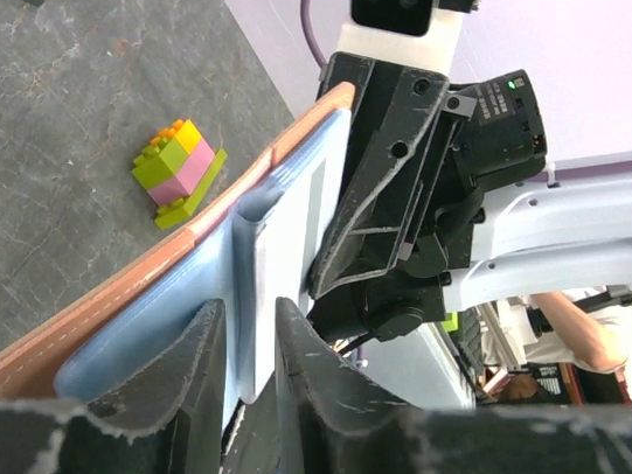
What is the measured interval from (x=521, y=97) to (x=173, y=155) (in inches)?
9.32

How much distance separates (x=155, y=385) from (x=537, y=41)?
0.669 meters

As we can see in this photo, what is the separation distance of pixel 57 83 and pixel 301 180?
0.872ft

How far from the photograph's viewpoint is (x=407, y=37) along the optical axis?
26.1 cm

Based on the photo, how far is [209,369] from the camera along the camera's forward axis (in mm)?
94

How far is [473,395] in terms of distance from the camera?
1.026 m

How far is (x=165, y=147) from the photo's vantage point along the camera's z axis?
373mm

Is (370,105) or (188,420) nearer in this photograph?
(188,420)

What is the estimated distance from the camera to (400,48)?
260 mm

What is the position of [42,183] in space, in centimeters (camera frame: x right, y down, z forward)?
(-17.0, -3.3, 29.6)

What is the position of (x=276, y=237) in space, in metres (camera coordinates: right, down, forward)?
(-0.012, 0.000, 0.149)

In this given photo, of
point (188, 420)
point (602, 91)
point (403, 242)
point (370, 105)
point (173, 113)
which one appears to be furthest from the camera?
point (602, 91)

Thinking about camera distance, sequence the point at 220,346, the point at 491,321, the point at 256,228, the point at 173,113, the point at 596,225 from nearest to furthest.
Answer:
the point at 220,346, the point at 256,228, the point at 596,225, the point at 173,113, the point at 491,321

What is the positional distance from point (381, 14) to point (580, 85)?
0.491m

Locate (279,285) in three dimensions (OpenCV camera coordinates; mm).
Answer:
(-13, 16, 169)

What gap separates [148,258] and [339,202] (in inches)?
4.53

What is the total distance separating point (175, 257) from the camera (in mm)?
122

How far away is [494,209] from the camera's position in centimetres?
37.6

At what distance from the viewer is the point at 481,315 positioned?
53.09 inches

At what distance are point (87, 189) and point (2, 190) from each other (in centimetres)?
6.2

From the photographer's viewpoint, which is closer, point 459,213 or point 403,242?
point 403,242

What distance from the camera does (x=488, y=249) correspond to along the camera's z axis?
1.307 ft

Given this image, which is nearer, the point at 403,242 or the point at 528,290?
the point at 403,242
